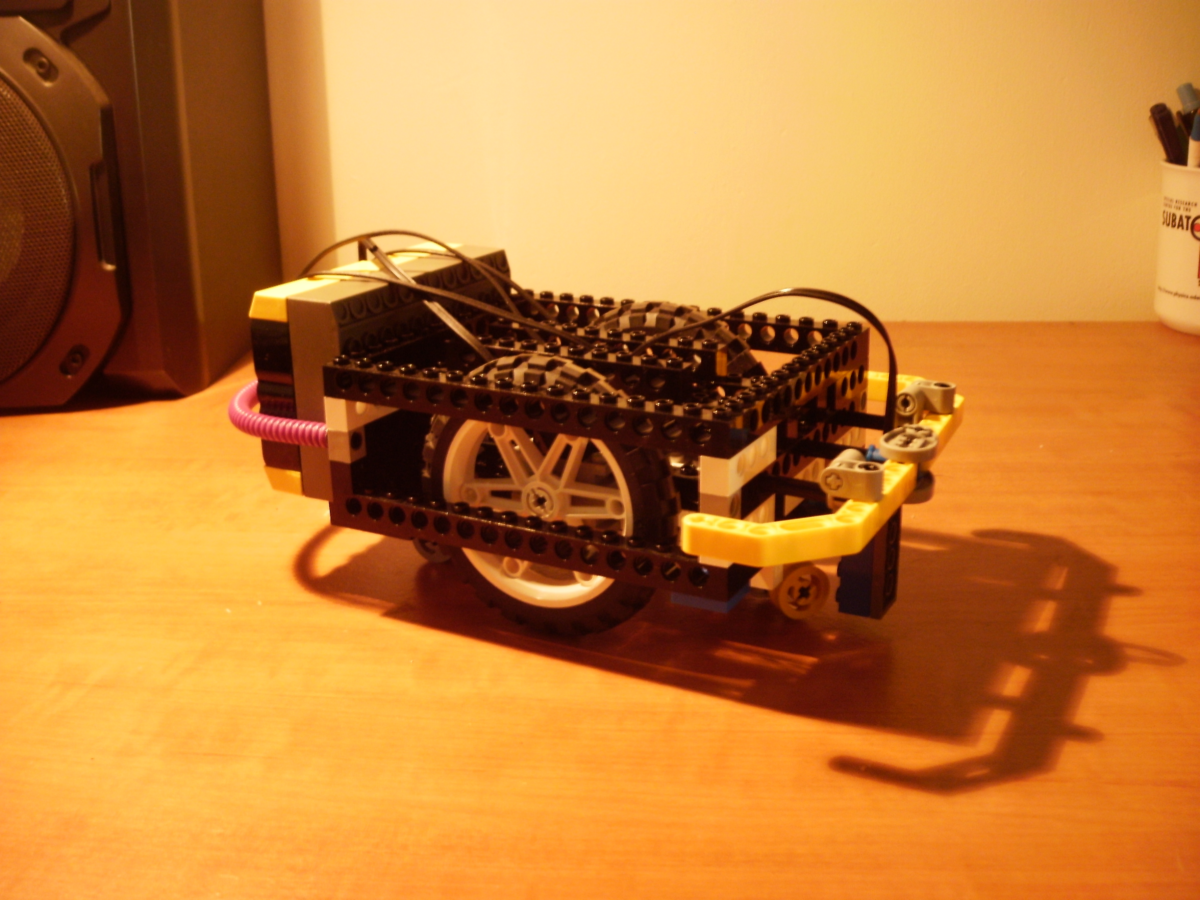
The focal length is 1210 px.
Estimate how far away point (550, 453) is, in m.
0.327
